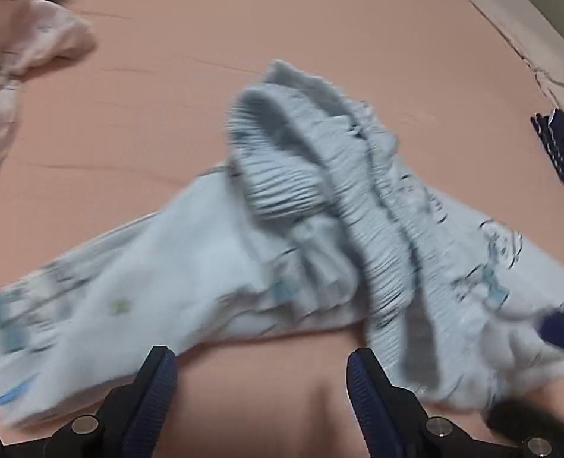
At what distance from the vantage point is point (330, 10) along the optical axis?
35.9 centimetres

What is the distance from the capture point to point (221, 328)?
0.148m

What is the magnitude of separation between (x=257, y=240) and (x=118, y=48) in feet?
0.646

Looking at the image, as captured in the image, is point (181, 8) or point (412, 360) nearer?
point (412, 360)

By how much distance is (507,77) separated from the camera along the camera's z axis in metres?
0.481

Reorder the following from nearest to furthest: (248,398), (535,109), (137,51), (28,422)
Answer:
(28,422) < (248,398) < (137,51) < (535,109)

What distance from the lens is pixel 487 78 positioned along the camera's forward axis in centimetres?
43.5

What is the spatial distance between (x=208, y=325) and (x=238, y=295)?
0.017m

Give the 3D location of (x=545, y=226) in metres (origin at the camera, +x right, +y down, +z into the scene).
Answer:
(0.277, -0.008, 0.311)

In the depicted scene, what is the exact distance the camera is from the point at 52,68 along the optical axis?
0.203m

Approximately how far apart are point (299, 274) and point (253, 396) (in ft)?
0.196

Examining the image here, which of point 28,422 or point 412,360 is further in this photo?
point 412,360

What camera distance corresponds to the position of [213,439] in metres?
0.138

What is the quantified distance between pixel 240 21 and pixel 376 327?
0.919 ft

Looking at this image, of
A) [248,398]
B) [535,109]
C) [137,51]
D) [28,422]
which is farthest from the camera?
[535,109]

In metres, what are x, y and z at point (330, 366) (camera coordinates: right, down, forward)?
(0.025, 0.067, 0.170)

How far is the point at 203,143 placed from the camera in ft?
0.692

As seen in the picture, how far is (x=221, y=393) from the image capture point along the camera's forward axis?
5.84 inches

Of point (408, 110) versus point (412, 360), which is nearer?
point (412, 360)

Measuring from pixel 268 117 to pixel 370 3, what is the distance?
1.265ft

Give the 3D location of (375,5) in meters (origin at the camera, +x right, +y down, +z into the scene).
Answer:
(0.130, -0.304, 0.417)

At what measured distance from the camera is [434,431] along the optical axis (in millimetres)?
72

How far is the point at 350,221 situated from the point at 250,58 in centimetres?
18.5
